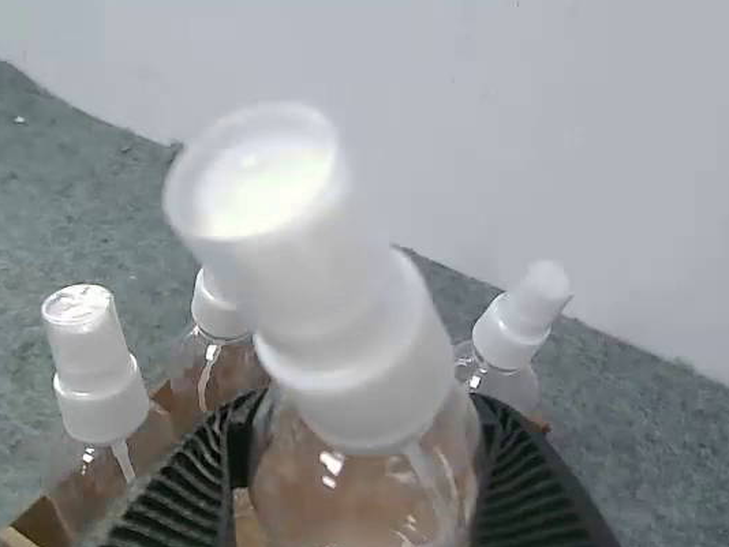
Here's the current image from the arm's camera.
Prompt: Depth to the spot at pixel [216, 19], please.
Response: 44.7 cm.

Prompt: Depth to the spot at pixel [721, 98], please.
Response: 31.1 cm.

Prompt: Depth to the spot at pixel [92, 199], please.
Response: 46.2 cm.

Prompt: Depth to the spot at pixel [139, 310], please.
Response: 37.3 cm.

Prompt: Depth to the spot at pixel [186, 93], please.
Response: 49.8 cm.

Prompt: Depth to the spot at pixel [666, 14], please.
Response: 30.7 cm.

